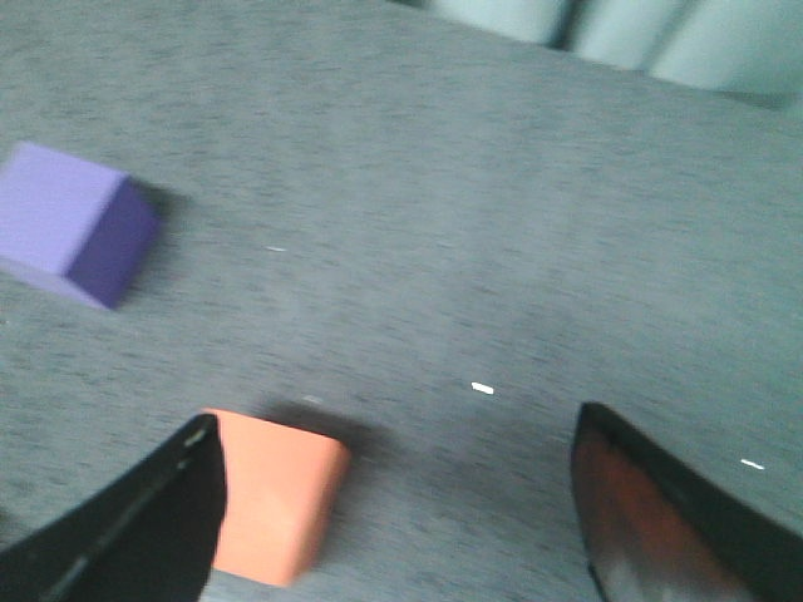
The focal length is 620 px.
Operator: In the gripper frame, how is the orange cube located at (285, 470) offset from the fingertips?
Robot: 2 inches left, 4 inches down and 5 inches forward
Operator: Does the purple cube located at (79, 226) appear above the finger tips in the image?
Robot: yes
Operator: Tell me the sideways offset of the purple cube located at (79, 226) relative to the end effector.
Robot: 6 inches left
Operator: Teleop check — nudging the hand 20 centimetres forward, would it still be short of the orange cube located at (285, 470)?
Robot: no
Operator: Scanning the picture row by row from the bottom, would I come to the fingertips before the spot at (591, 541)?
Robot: no
